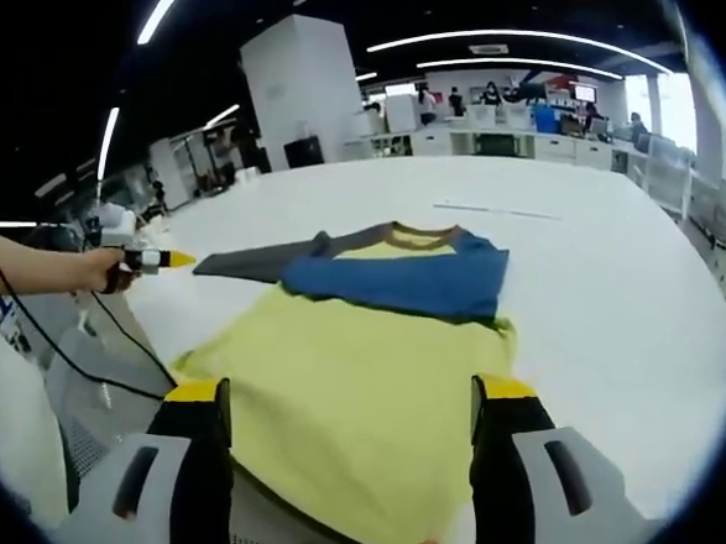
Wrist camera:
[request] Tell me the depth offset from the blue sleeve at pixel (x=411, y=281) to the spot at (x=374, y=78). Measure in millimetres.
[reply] 5108
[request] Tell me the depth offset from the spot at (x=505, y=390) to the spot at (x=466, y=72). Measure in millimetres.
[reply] 4789
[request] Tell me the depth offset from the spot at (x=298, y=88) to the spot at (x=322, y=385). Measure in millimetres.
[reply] -2176
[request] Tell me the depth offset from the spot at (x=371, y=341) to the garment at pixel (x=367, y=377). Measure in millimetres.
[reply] -38
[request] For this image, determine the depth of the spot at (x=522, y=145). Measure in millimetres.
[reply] 2428
